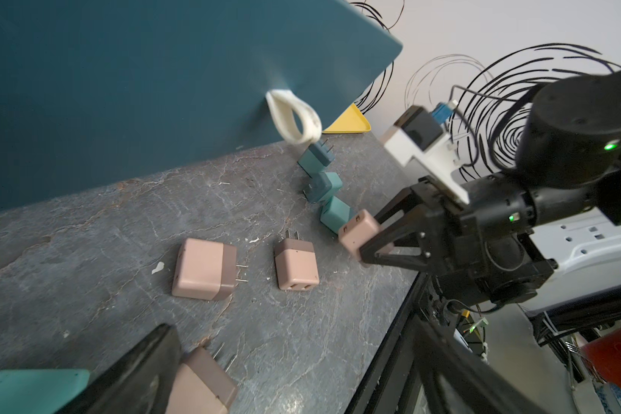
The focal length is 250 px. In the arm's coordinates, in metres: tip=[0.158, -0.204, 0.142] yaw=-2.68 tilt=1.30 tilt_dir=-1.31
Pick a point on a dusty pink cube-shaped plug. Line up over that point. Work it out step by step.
Dusty pink cube-shaped plug: pixel (297, 269)
Spot straight below the gripper: (194, 381)
Gap right in the picture: about 0.080 m
Gap up in the picture: about 0.095 m
Picture right, in the arm's axes = (cos(yaw), sin(yaw)) = (cos(-2.68), sin(-2.68)) = (-0.895, -0.445)
Picture up, in the arm's axes = (-sin(yaw), cos(yaw)) = (0.445, -0.895)
Move = gap right * picture right + gap up * picture up = 0.080 * (-0.895, -0.445) + 0.095 * (0.445, -0.895) = (-0.029, -0.121) m
Target = tip + move = (0.158, -0.204) + (-0.029, -0.121) = (0.129, -0.325) m
Length of the move = sqrt((-0.029)^2 + (-0.121)^2) = 0.124 m
Lined up before the move (within 0.02 m)? 0.124 >= 0.02, so no
